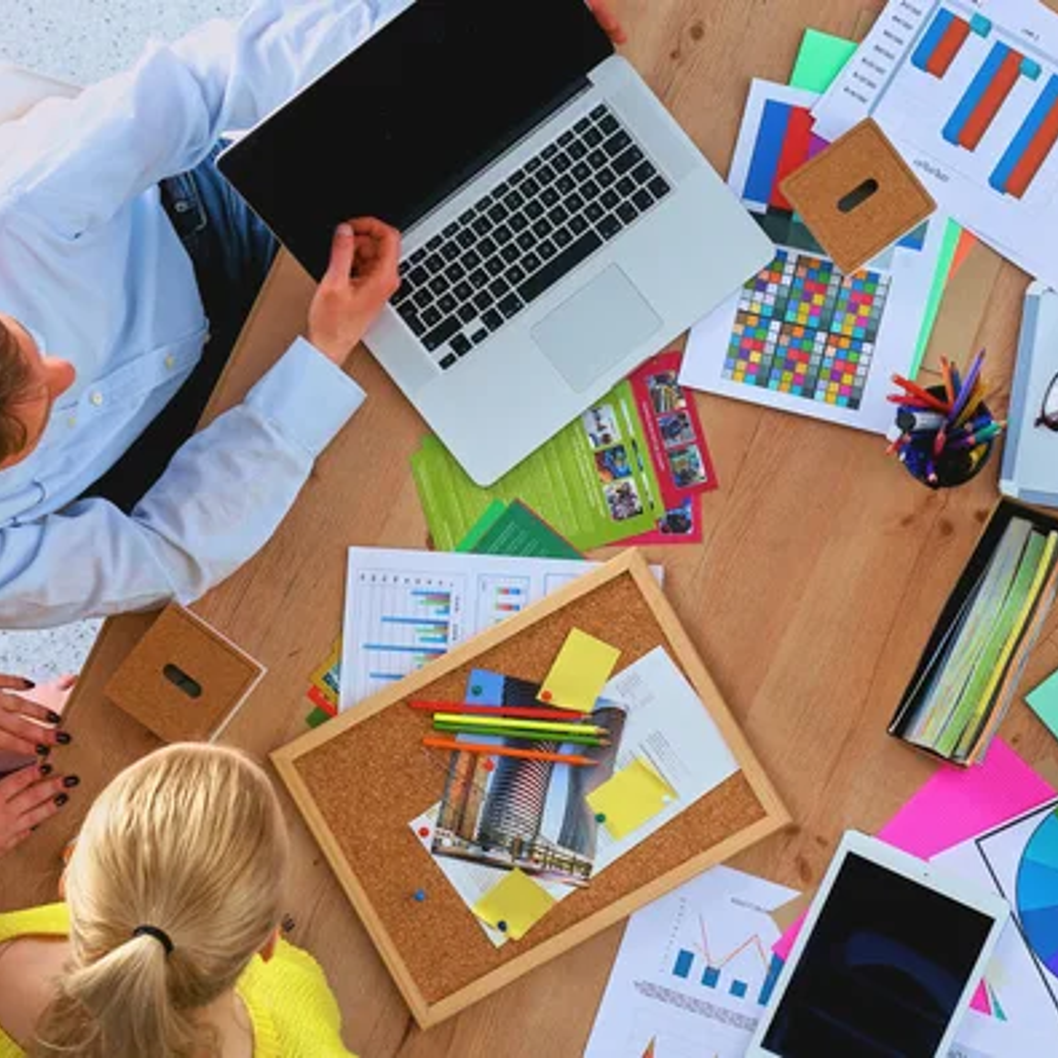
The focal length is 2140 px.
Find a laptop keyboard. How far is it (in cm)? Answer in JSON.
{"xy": [526, 237], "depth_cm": 204.7}
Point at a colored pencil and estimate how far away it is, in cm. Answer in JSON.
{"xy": [507, 751], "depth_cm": 203.6}
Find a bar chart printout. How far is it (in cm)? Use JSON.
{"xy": [429, 609], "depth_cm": 205.8}
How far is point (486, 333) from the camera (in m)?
2.050
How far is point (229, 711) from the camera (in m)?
2.058
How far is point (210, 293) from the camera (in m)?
2.288
